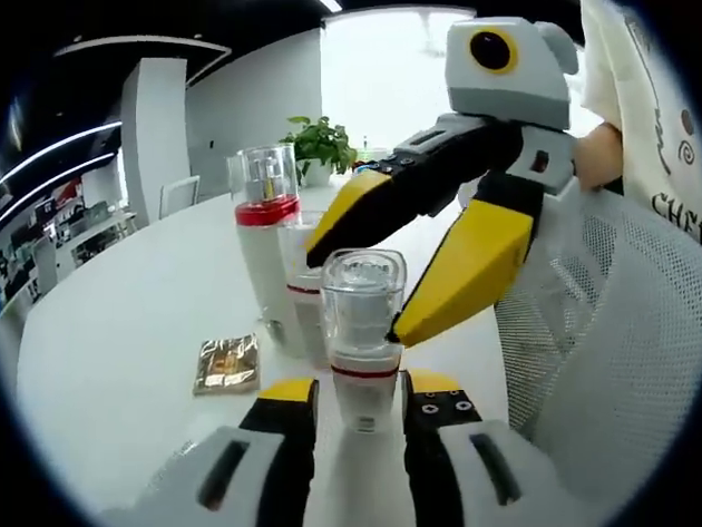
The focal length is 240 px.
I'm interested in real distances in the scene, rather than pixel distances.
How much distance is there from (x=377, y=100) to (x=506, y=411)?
2.623 m

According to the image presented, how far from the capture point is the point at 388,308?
0.078 m

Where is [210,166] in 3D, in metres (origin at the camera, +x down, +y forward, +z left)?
(-1.399, 2.753, 2.045)

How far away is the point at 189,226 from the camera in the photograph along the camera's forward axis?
0.613 metres

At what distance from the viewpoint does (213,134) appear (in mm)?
2522

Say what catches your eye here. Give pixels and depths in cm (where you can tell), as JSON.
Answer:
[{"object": "white table", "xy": [117, 321]}, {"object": "small bottle", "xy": [364, 331], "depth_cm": 8.1}, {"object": "mesh chair", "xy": [618, 331]}, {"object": "foil packet", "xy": [227, 363], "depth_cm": 17.8}, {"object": "taller red-collared bottle", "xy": [265, 237], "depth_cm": 13.8}]

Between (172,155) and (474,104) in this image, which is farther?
(172,155)

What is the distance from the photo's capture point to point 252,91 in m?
2.182

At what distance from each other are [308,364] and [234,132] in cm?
327.1

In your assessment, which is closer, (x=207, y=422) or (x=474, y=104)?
(x=474, y=104)

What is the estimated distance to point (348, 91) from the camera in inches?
80.29

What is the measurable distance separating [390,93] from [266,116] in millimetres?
1465

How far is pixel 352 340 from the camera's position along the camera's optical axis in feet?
0.271

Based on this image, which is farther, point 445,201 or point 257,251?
point 257,251

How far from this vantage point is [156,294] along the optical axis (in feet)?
0.911

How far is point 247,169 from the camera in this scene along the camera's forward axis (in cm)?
12.7

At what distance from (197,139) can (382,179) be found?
3.853m

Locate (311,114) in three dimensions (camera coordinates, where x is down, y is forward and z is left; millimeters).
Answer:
(-1655, 2210, 447)
